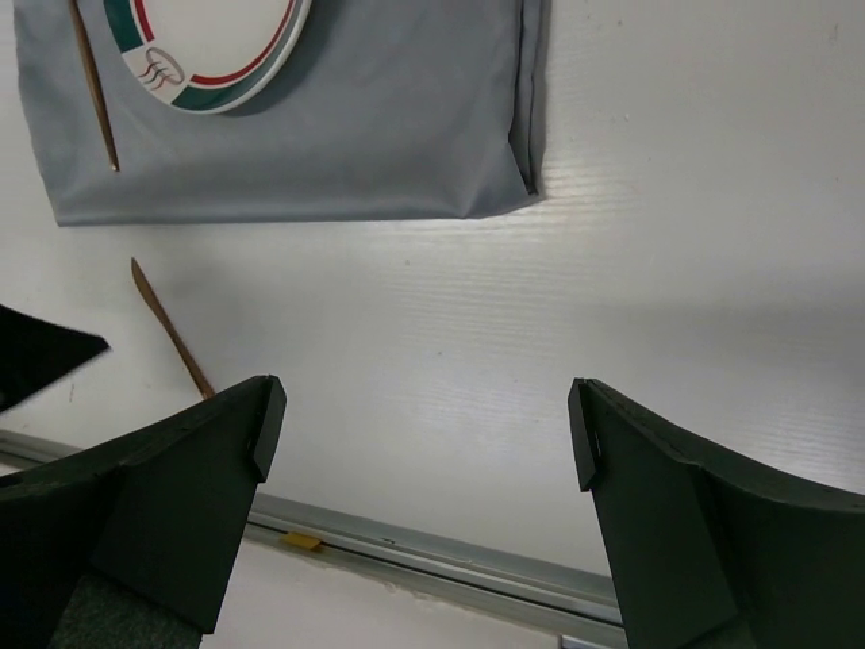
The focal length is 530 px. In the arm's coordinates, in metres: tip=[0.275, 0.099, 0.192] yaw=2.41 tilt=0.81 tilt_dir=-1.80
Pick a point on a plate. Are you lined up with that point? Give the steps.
Plate: pixel (203, 54)
Going straight down, the gripper lands at: (575, 303)
Offset right in the image ≈ -0.267 m
Offset up in the image ≈ 0.163 m
Image right, in the arm's axes = (cos(yaw), sin(yaw)) = (cos(2.41), sin(2.41)) = (-0.744, 0.668)
Image up, in the arm's axes = (-sin(yaw), cos(yaw)) = (-0.668, -0.744)
Move = offset right × image right + offset up × image up = -0.267 × (-0.744, 0.668) + 0.163 × (-0.668, -0.744) = (0.090, -0.300) m
New position = tip + move = (0.275, 0.099) + (0.090, -0.300) = (0.365, -0.201) m
Distance to move = √(0.090² + (-0.300)²) = 0.313 m
Lined up (within 0.02 m)? 0.313 ≥ 0.02, so no
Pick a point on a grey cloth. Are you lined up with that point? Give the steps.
Grey cloth: pixel (398, 114)
Going straight down, the gripper lands at: (575, 303)
Offset right in the image ≈ -0.112 m
Offset up in the image ≈ 0.111 m
Image right, in the arm's axes = (cos(yaw), sin(yaw)) = (cos(2.41), sin(2.41)) = (-0.744, 0.668)
Image up, in the arm's axes = (-sin(yaw), cos(yaw)) = (-0.668, -0.744)
Move = offset right × image right + offset up × image up = -0.112 × (-0.744, 0.668) + 0.111 × (-0.668, -0.744) = (0.009, -0.157) m
New position = tip + move = (0.275, 0.099) + (0.009, -0.157) = (0.284, -0.058) m
Distance to move = √(0.009² + (-0.157)²) = 0.157 m
Lined up (within 0.02 m)? 0.157 ≥ 0.02, so no
